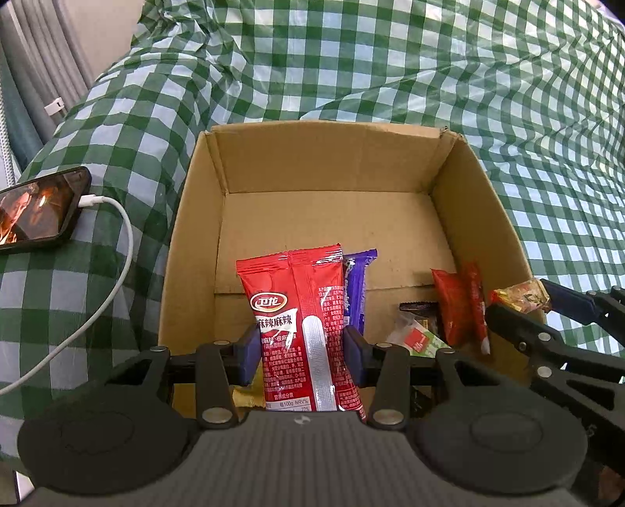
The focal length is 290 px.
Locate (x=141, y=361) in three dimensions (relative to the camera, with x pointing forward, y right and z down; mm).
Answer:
(81, -54, 34)

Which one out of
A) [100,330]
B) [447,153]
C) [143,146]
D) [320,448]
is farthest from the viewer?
[447,153]

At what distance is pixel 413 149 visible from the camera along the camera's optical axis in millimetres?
281

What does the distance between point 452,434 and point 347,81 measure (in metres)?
0.526

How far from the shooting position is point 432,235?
312 mm

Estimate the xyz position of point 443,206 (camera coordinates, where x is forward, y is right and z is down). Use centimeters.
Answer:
(31.2, 16.6, -6.4)

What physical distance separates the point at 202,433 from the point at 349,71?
1.761 ft

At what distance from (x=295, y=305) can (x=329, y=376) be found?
41mm

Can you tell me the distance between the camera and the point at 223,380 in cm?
7.4

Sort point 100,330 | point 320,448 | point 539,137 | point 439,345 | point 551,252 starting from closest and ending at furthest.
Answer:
point 320,448 → point 100,330 → point 439,345 → point 551,252 → point 539,137

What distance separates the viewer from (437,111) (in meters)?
0.421

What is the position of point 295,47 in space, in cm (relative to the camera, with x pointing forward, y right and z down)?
(40.6, -1.4, -37.0)

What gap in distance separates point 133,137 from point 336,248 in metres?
0.242

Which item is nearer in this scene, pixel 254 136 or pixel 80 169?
pixel 80 169

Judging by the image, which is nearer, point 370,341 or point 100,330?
point 100,330

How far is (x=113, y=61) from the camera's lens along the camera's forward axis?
21.16 inches

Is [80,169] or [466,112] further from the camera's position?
[466,112]

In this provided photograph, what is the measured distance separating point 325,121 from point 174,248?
7.11 inches

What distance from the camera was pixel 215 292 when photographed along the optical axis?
10.79 inches

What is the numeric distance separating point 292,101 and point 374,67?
16.1cm

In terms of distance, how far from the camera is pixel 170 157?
0.931 ft

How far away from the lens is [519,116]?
1.351 feet

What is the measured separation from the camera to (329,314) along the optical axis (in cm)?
15.0
